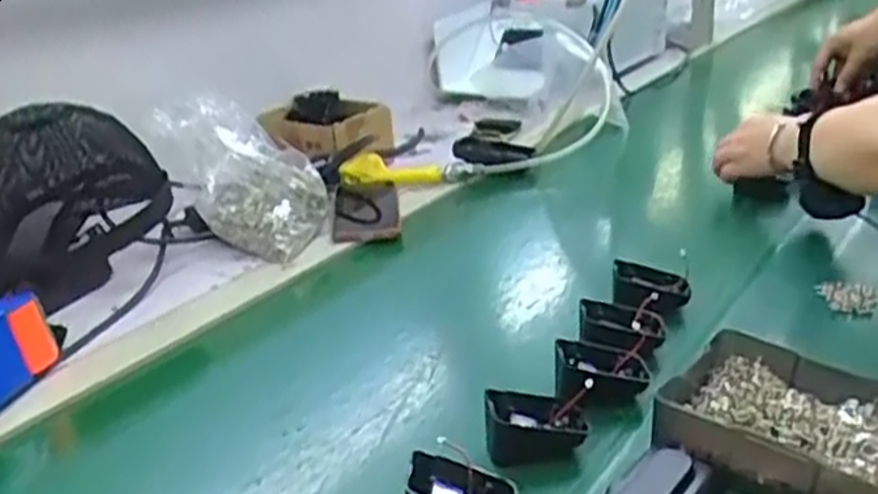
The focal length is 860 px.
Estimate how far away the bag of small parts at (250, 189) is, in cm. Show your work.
Edge pixels: (151, 112), (316, 238)
True span ≈ 23.5 cm
Span in pixels = sqrt((316 - 151)^2 + (238 - 112)^2) = 208 px
Distance = focal length * true span / span in pixels = 860 * 23.5 / 208 = 97.2 cm
